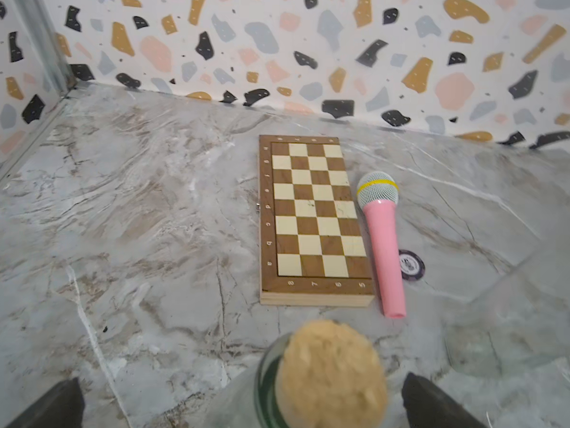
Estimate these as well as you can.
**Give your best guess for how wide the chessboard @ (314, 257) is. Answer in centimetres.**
11.8 centimeters

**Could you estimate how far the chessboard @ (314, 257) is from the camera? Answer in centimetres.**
36.2 centimeters

